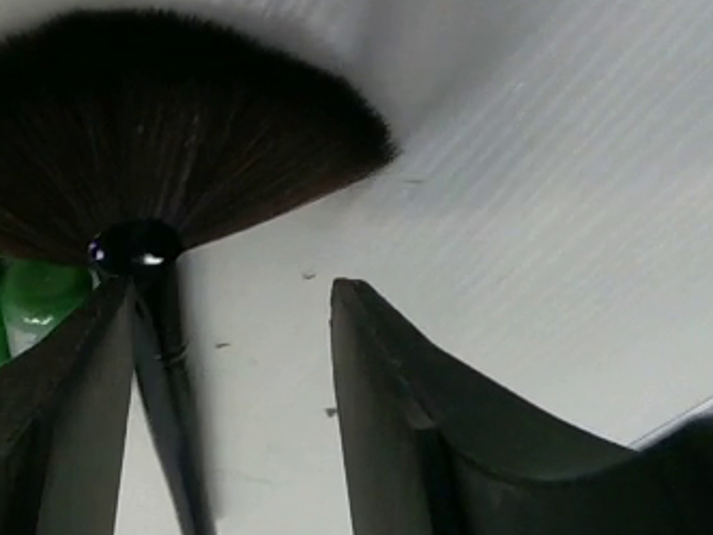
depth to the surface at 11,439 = 79 mm
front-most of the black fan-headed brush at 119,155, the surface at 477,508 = The surface at 477,508
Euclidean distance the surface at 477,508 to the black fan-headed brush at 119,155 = 86 mm
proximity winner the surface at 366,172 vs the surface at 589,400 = The surface at 366,172
